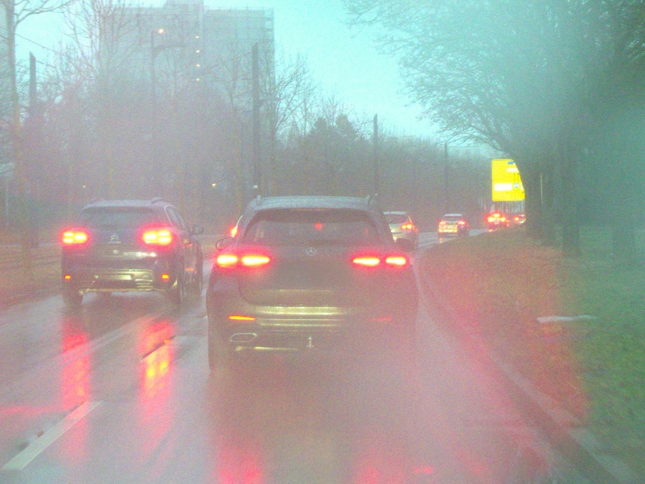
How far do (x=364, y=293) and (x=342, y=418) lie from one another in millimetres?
1032

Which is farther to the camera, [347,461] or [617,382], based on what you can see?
[347,461]

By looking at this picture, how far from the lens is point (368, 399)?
12216 mm

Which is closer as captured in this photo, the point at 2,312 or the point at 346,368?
the point at 346,368

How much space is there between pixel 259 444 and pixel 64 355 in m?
10.2

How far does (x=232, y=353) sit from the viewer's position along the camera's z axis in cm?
1225

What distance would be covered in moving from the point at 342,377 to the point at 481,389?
3.84 feet

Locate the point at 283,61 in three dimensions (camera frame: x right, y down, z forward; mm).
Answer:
(-318, -1472, 12274)

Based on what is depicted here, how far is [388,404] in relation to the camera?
481 inches

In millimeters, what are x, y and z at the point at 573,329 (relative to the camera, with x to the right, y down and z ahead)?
(2713, 939, 16246)

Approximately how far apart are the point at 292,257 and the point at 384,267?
30.2 inches

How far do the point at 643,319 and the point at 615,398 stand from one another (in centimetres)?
673

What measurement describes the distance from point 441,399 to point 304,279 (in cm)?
148

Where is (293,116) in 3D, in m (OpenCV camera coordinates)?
(-0.24, -1.02, 12.23)

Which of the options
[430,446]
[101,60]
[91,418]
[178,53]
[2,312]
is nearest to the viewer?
[91,418]

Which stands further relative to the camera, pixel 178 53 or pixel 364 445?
pixel 178 53

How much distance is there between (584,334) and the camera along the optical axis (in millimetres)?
15997

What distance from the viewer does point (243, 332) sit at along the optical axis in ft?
40.2

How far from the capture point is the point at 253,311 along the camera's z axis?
40.3 feet

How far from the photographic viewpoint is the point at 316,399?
12286 mm

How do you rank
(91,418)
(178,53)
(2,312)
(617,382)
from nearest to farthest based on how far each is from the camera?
(91,418) → (617,382) → (2,312) → (178,53)

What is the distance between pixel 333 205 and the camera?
40.8 ft

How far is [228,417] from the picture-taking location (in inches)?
483
